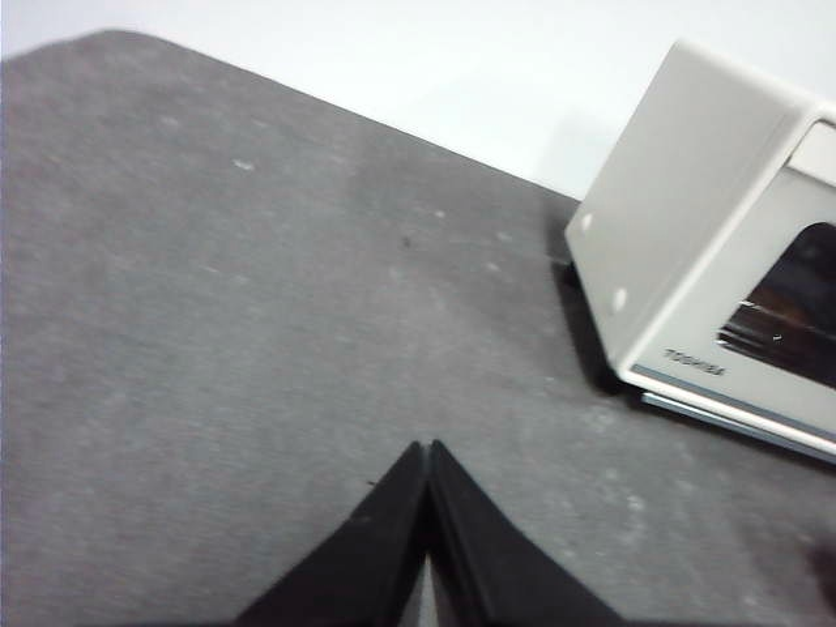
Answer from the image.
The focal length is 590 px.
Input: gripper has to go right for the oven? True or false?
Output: True
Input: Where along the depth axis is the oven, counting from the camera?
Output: 0.321 m, roughly.
